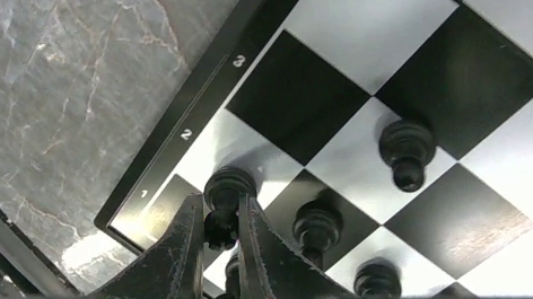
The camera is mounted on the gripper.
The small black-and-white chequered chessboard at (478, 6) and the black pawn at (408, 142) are four centimetres apart.
